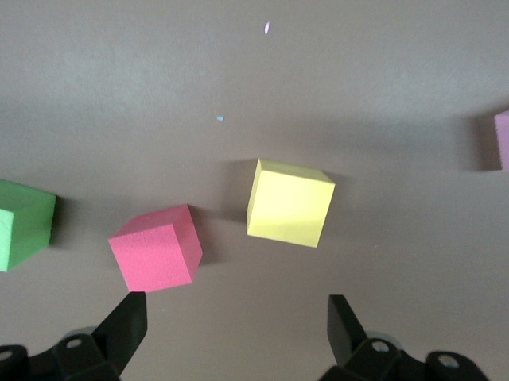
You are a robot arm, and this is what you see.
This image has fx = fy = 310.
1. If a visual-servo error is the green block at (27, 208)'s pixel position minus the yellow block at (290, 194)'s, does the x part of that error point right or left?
left
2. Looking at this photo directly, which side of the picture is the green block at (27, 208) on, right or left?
left
